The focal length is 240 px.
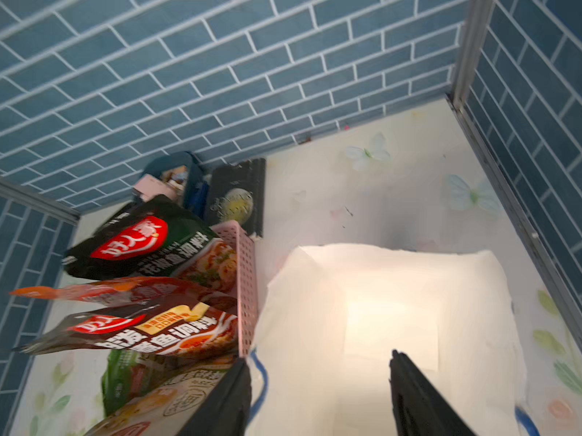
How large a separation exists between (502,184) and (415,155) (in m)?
0.183

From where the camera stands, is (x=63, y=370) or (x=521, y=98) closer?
(x=521, y=98)

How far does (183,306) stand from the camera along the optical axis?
35.3cm

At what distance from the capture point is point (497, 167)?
49.6cm

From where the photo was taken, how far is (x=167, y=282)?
39.0 centimetres

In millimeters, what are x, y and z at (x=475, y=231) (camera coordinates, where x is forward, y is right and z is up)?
(435, 354, -24)

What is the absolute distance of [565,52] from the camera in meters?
0.312

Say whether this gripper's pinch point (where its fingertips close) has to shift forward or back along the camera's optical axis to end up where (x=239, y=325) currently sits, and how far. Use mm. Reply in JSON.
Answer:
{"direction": "forward", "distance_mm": 329}

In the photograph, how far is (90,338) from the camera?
0.326 m

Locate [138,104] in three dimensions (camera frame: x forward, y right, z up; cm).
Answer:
(62.7, -35.6, 25.1)

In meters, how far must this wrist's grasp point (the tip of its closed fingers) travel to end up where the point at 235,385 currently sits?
0.031

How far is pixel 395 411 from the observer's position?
0.082 meters

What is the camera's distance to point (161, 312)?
34.2 cm

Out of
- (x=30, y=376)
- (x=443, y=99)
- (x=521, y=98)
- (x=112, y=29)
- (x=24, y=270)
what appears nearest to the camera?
(x=521, y=98)

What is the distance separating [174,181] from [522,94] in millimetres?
777

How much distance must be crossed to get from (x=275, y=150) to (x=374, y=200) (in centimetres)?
33.2

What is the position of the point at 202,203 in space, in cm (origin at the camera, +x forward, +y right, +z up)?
(67.3, -23.0, 3.5)

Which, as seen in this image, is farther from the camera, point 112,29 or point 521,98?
point 112,29

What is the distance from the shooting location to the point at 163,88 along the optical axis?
0.599 metres

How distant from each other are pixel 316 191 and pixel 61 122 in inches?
25.30

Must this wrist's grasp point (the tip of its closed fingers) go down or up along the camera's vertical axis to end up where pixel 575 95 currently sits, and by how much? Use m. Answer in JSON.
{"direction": "up", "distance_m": 0.214}

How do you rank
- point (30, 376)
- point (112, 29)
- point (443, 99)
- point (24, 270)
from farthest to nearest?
point (24, 270) → point (30, 376) → point (443, 99) → point (112, 29)

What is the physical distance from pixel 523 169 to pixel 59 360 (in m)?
1.106

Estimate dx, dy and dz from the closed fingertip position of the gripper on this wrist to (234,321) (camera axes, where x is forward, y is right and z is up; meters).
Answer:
(0.343, -0.106, -0.117)

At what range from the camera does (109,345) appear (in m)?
0.348

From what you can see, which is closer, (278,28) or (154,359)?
(154,359)

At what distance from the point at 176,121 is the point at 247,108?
190mm
